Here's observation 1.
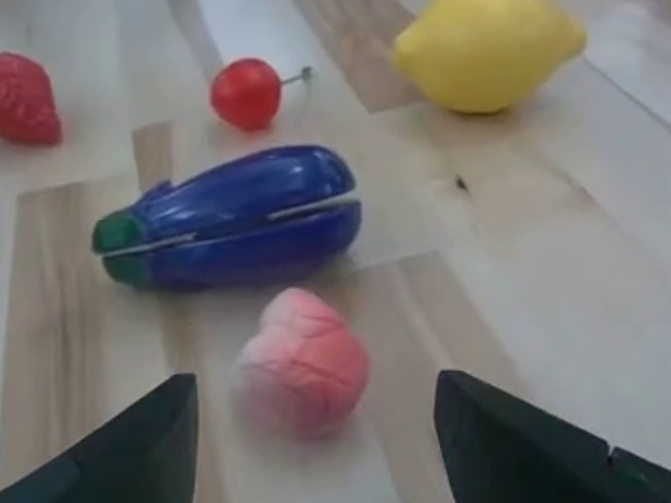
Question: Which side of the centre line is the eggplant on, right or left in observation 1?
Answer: left

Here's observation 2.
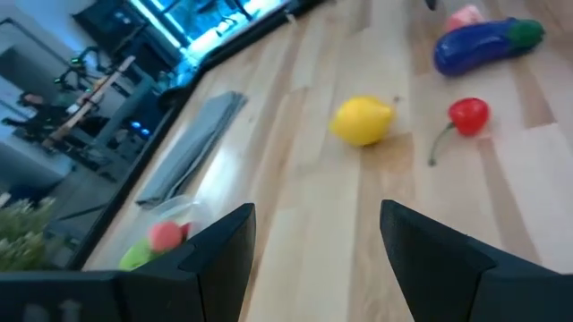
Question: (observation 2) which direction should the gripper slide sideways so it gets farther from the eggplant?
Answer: left

